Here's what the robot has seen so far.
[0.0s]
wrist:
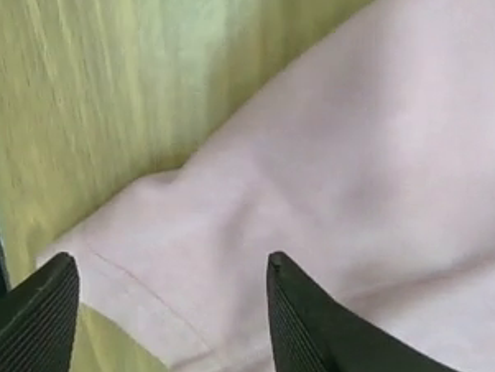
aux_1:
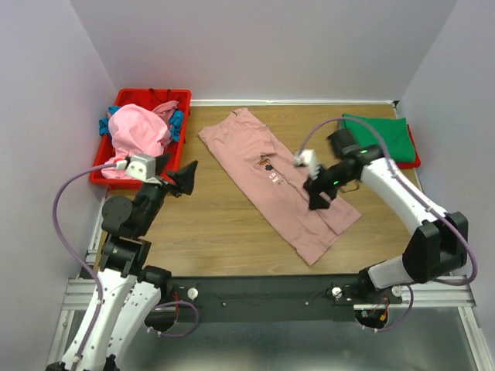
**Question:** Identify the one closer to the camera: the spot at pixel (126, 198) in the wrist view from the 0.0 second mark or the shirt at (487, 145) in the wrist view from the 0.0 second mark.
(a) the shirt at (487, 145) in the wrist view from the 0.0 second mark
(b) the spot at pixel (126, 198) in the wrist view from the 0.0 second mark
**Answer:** a

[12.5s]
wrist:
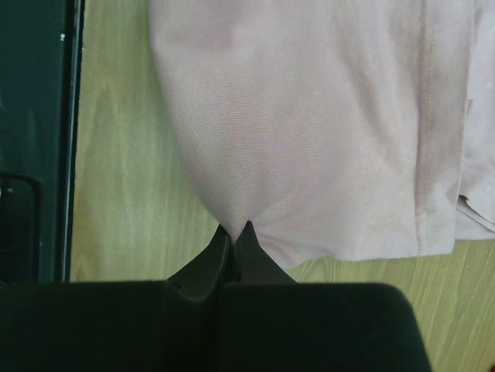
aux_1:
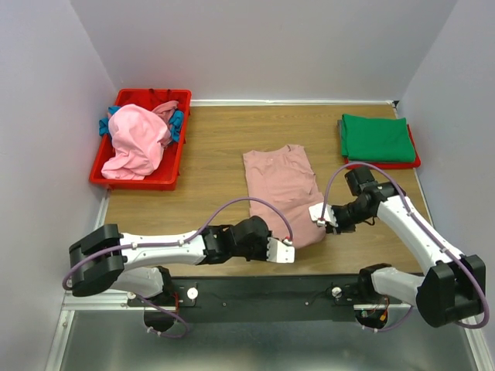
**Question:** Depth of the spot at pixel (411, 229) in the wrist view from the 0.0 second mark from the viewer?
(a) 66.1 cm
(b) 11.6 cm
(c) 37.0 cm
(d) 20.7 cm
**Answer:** d

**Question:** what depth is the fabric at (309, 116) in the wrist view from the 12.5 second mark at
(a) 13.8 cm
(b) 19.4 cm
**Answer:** b

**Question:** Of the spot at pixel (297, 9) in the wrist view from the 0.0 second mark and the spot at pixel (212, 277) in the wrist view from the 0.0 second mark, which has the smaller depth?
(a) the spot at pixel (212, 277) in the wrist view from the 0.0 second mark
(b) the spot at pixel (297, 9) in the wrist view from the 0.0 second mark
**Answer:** b

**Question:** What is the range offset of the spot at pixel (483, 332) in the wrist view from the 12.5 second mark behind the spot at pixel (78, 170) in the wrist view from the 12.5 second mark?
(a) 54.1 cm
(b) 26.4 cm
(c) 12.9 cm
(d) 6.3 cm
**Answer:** d

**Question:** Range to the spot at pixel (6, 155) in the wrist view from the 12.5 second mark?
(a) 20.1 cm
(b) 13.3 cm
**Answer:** a

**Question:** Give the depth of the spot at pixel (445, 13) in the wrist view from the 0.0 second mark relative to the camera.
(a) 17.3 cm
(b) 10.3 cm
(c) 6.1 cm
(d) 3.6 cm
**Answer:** a

